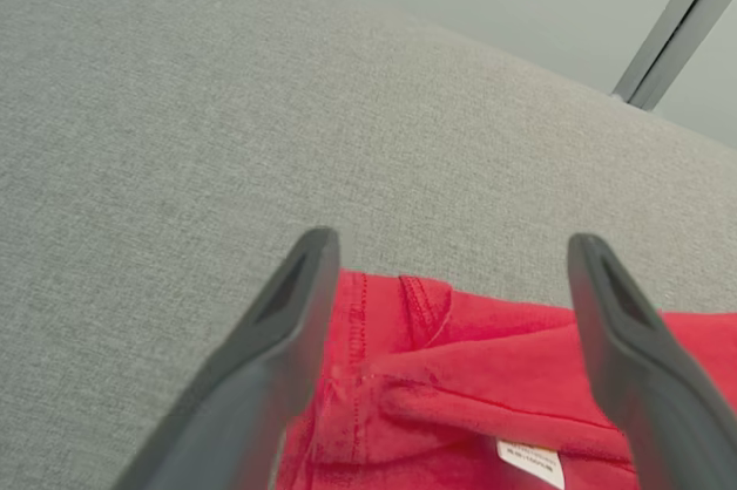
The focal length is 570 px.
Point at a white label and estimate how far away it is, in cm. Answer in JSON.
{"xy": [522, 456], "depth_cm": 19.9}
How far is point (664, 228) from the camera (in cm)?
36.9
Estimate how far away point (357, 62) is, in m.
0.386
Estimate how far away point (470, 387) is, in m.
0.198
